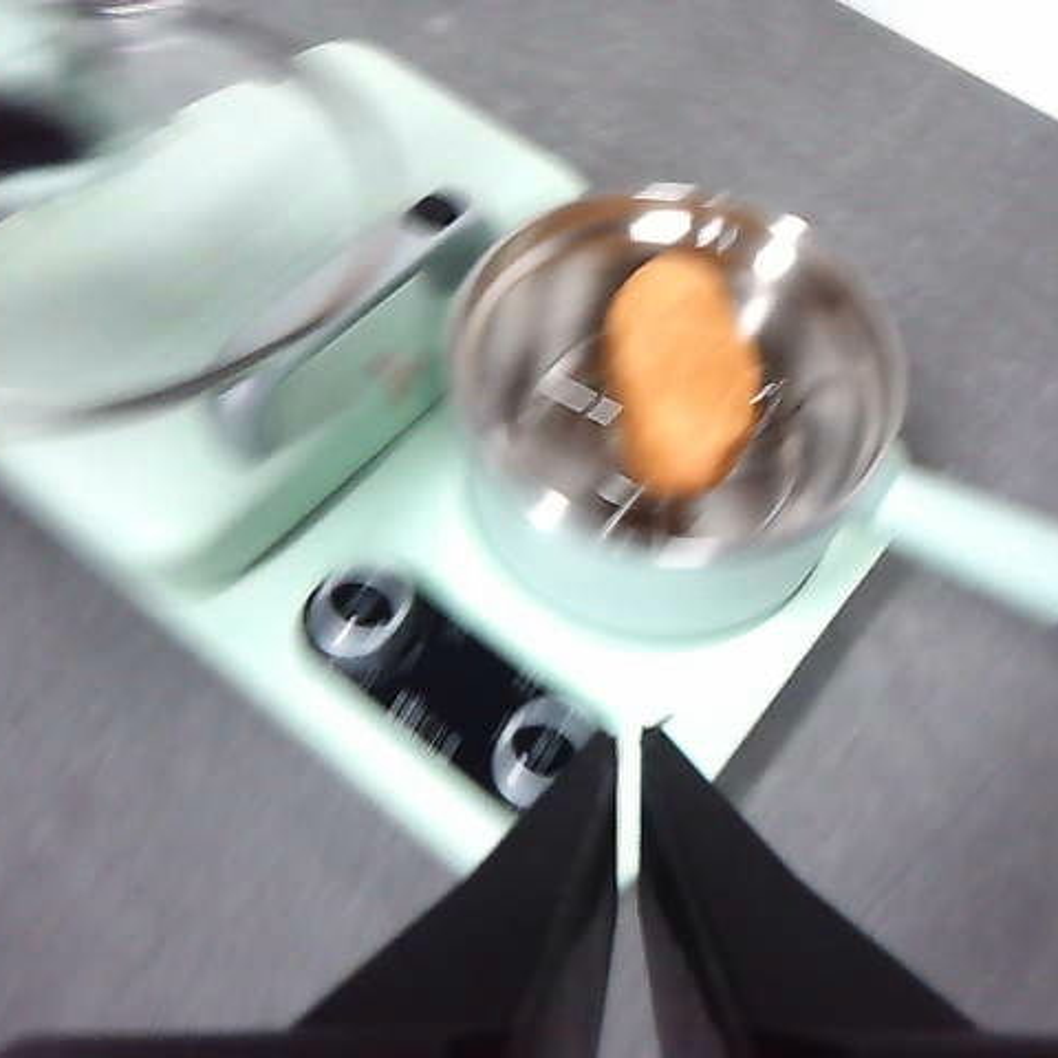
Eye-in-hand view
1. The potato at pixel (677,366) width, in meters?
Probably around 0.055 m.
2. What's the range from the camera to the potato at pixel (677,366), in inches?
Its depth is about 13.6 in.
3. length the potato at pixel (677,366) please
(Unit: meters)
Looks like 0.091 m.
